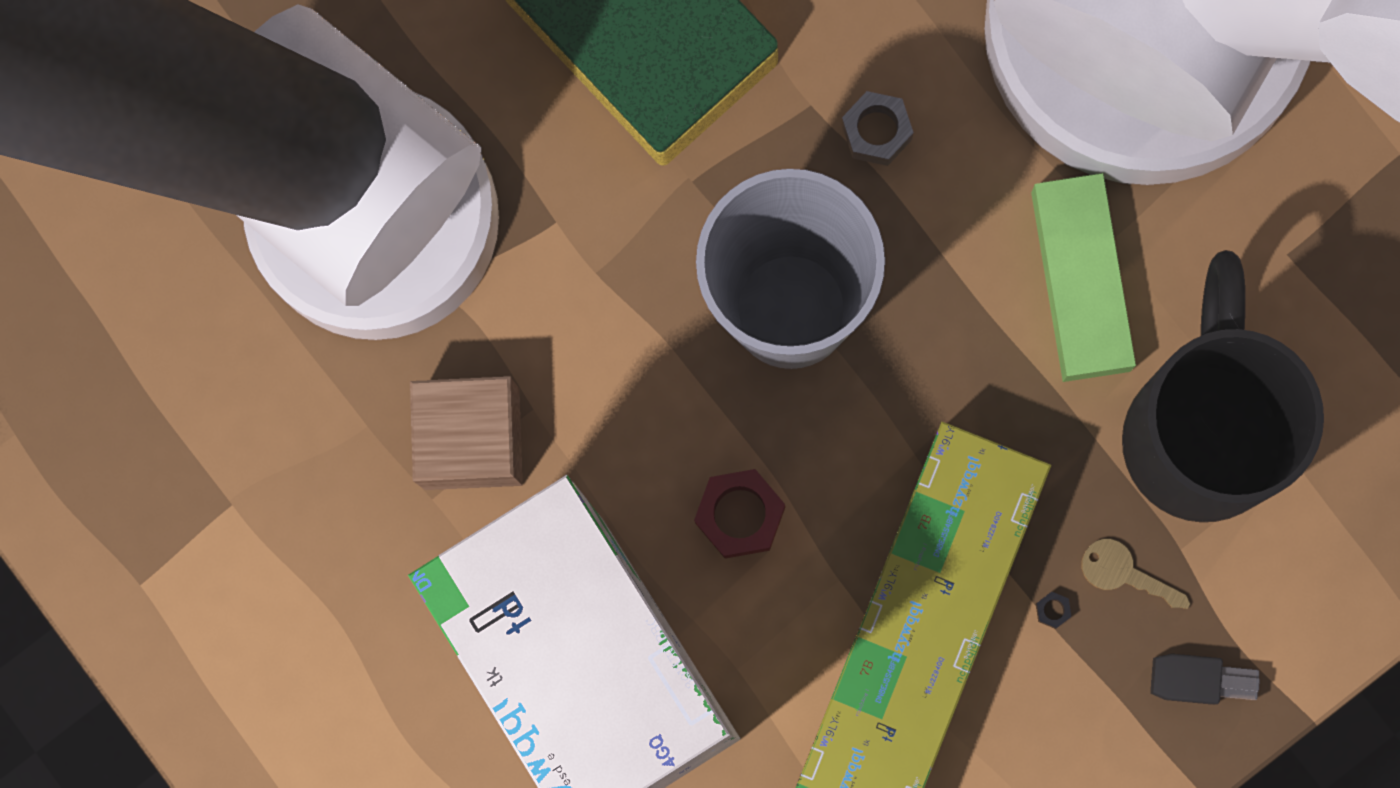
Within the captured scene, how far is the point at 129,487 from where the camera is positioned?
3.803 feet

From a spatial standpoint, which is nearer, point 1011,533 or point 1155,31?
point 1155,31

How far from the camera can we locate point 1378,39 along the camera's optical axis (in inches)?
33.86

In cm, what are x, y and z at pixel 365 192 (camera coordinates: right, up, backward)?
(-11.9, 7.1, -100.5)

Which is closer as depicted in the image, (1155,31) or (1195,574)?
(1155,31)

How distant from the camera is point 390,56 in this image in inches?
46.41

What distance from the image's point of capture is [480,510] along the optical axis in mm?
1153

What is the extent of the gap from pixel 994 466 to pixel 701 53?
0.668 feet

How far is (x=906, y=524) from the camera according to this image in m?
1.11

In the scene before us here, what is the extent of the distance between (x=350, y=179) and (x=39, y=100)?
287mm

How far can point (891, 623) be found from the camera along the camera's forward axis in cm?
110.4

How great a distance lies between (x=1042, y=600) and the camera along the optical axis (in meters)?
1.13

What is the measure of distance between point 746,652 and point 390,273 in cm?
21.6

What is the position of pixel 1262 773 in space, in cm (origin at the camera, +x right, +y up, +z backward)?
(36.8, -24.8, -185.5)

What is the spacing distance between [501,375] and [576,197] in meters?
0.08

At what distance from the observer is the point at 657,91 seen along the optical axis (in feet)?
3.74

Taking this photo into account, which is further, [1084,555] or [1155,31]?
[1084,555]
